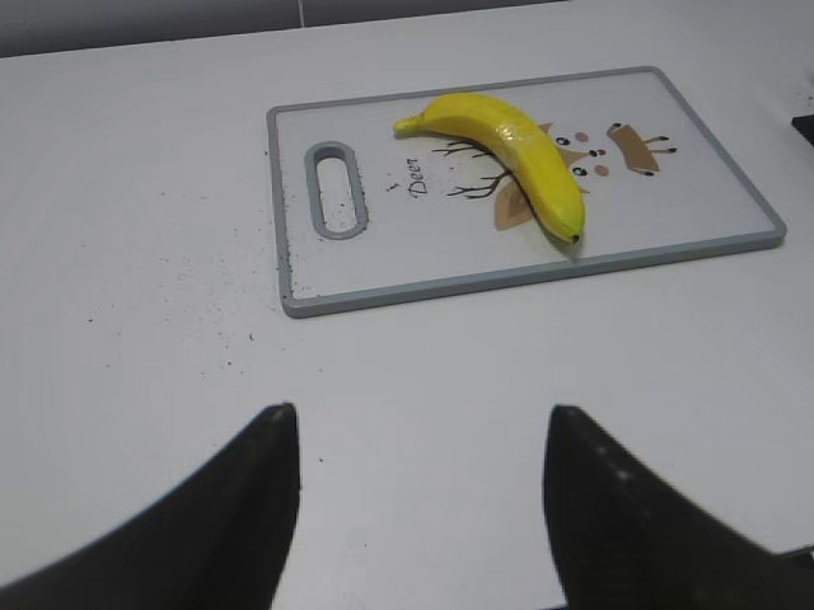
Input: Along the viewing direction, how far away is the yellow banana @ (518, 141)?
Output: 0.464 metres
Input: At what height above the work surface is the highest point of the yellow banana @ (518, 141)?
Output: 0.038 metres
